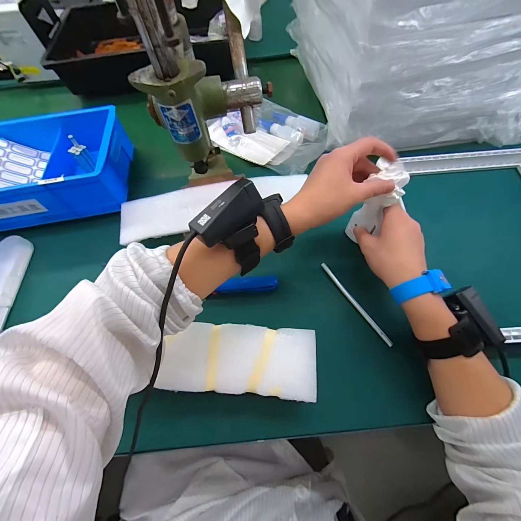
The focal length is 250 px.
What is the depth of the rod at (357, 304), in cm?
37.6
